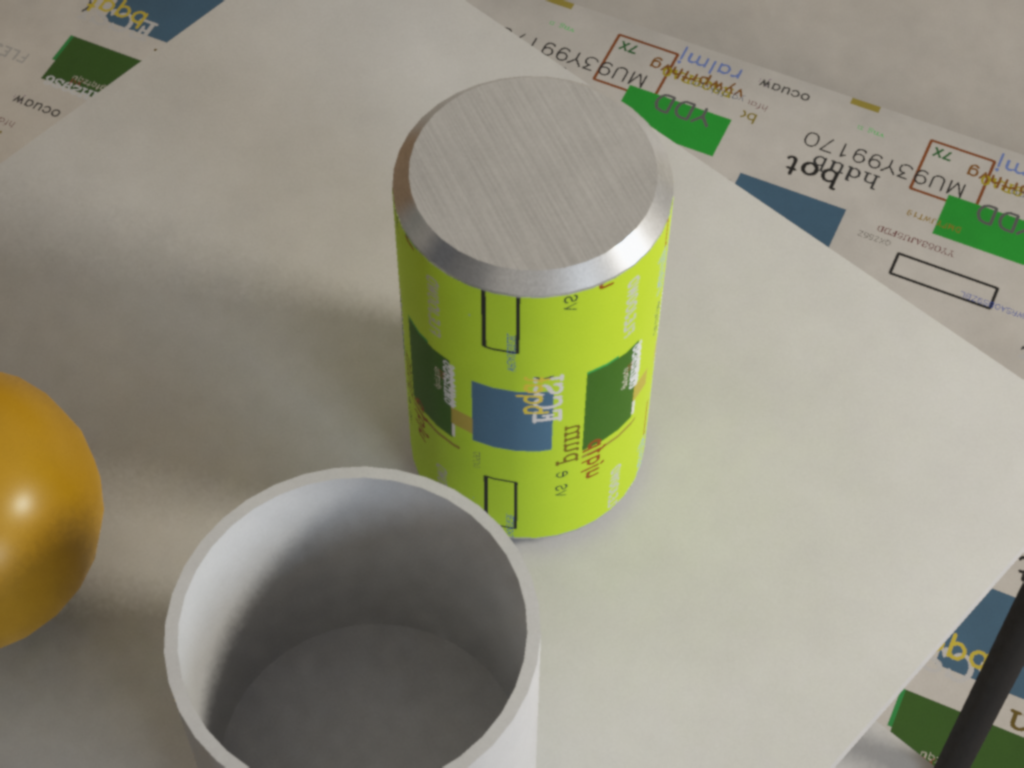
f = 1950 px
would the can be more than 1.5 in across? Yes.
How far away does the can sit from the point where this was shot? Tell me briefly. Approximately 17.3 in.
